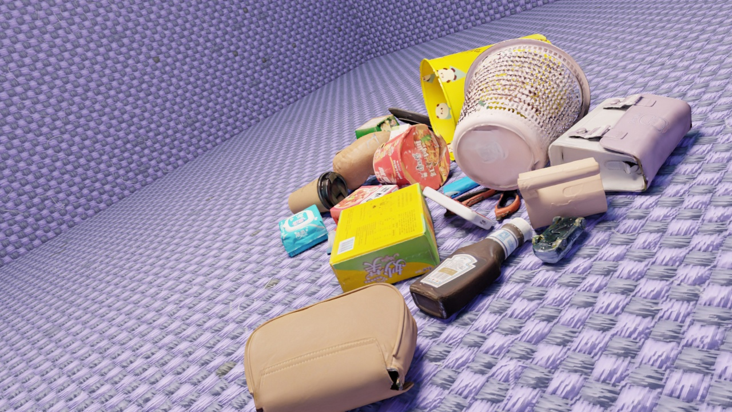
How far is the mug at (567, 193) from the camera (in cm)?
73.5
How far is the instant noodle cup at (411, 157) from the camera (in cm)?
108.7
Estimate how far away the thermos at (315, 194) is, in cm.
119.3
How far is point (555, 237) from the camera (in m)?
0.680
